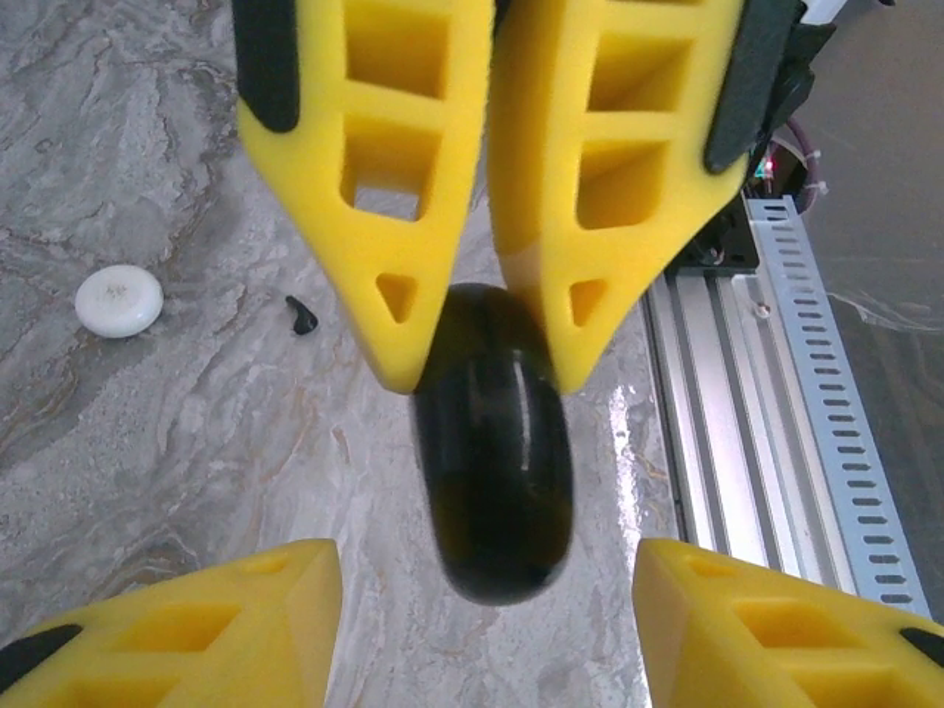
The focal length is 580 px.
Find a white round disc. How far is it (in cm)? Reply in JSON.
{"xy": [118, 300], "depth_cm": 35.4}
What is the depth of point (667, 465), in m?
0.354
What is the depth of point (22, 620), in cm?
29.3
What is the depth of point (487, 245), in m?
0.417
